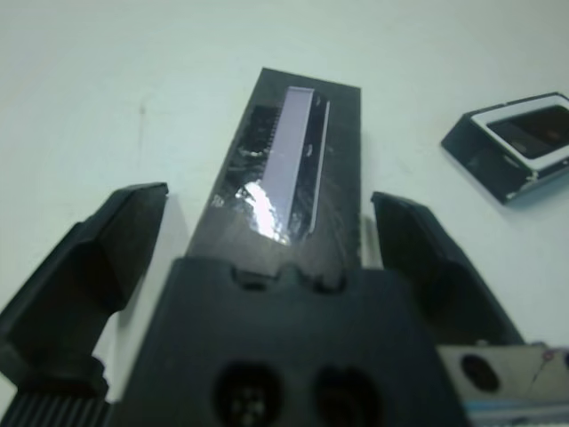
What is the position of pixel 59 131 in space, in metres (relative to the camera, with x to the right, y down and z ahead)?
(-0.114, -0.045, 0.139)

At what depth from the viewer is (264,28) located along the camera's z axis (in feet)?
0.724

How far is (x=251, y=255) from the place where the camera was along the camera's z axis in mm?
82

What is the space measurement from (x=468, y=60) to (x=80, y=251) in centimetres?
31.6

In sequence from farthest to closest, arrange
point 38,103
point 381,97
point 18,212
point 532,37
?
point 532,37 > point 381,97 > point 38,103 > point 18,212

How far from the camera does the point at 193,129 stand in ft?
0.491

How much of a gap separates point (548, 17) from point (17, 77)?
0.630m

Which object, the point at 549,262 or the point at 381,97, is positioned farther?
the point at 381,97

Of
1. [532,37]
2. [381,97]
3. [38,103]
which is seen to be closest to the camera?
[38,103]

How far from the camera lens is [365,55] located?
0.215 metres

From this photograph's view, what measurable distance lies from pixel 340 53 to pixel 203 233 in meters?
0.202

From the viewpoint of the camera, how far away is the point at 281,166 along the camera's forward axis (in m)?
0.103

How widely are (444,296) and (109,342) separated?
10.9cm

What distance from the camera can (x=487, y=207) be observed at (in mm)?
141

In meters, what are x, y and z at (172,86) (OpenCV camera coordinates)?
(-0.063, -0.082, 0.167)

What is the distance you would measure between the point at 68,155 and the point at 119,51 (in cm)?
9.9

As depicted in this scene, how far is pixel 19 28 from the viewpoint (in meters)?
0.188

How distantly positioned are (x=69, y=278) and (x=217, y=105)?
12.9cm

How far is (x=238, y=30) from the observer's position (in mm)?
214

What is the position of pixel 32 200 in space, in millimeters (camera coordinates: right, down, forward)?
(-108, -7, 116)

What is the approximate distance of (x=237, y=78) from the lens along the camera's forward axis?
179 millimetres

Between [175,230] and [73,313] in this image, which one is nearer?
[73,313]

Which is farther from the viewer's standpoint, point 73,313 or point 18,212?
point 18,212
